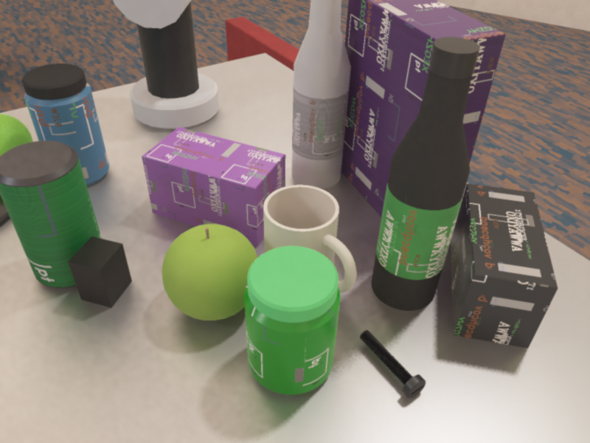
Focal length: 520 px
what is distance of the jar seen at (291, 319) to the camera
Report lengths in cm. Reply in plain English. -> The estimated depth of the jar seen at (291, 319) from the camera is 34.1 centimetres.
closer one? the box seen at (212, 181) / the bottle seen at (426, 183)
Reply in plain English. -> Between the box seen at (212, 181) and the bottle seen at (426, 183), the one more in the foreground is the bottle.
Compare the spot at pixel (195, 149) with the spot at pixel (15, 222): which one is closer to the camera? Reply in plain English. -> Between the spot at pixel (195, 149) and the spot at pixel (15, 222), the one that comes first in depth is the spot at pixel (15, 222).
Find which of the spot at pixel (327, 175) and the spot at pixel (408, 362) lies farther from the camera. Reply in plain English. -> From the camera's viewpoint, the farther of the spot at pixel (327, 175) and the spot at pixel (408, 362) is the spot at pixel (327, 175).
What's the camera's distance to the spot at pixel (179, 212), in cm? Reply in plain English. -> In this image, the depth of the spot at pixel (179, 212) is roughly 54.7 centimetres.
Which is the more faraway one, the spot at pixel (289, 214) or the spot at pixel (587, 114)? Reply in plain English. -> Of the two, the spot at pixel (289, 214) and the spot at pixel (587, 114), the farther is the spot at pixel (587, 114).
